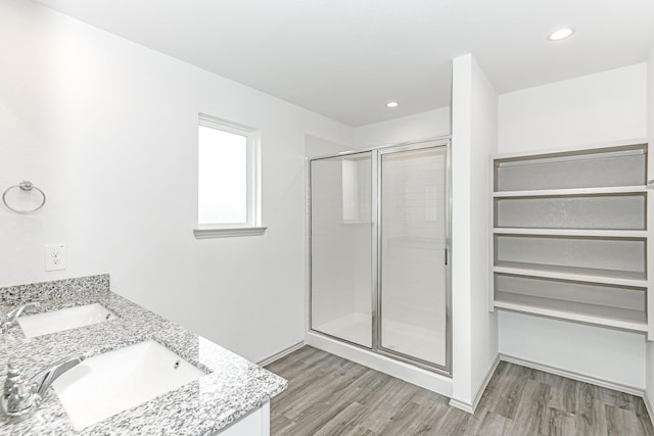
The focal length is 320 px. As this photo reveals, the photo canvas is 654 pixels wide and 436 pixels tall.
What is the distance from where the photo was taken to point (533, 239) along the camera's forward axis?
2795mm

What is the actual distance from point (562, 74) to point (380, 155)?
1.51 m

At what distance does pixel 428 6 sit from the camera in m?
1.69

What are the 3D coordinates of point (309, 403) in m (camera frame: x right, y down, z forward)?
(-0.13, 1.31, 2.28)

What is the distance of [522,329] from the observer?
2865 millimetres

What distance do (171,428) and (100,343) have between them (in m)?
0.62

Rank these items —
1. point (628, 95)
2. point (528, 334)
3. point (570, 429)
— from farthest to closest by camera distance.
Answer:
point (528, 334)
point (628, 95)
point (570, 429)

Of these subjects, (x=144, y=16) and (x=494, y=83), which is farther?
(x=494, y=83)

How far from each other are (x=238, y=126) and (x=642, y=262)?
3.26 meters

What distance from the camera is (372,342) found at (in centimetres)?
287

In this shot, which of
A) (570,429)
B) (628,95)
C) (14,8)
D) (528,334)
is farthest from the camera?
(528,334)

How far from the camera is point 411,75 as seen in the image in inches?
99.1

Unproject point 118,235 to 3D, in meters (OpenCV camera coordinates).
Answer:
(-1.27, 0.11, 1.96)

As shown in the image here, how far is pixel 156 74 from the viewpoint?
7.03 feet

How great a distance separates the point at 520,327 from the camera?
2.87 meters

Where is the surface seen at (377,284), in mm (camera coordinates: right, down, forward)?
(454, 596, 2900)

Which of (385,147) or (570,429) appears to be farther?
(385,147)

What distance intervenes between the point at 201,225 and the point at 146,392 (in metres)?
1.54

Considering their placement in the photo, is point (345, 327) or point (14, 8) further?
point (345, 327)

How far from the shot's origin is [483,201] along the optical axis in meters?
2.50

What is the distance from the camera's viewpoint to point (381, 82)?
2645 millimetres

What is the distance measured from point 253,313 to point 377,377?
3.79 ft

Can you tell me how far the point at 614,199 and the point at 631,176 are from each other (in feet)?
0.64
